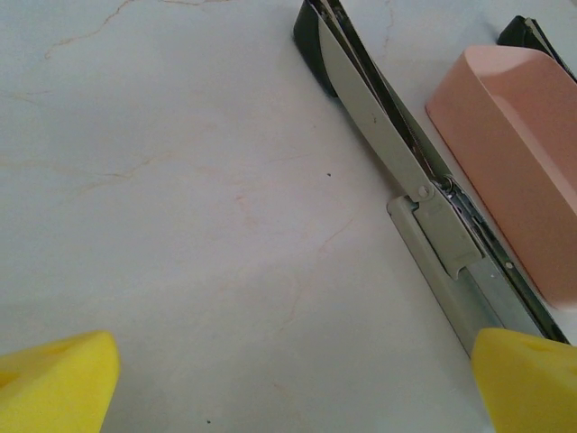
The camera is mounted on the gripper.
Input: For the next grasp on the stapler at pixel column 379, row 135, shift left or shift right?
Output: right
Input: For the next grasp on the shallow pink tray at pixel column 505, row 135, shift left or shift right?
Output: right
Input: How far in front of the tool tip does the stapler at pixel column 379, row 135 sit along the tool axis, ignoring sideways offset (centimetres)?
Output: around 12.3 cm
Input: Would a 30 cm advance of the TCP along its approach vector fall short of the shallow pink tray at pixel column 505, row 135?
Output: no
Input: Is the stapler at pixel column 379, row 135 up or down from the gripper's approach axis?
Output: up
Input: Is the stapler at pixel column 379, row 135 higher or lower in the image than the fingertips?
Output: higher
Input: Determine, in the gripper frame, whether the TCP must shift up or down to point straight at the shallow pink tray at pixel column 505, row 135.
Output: up
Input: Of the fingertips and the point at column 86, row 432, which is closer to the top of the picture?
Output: the fingertips
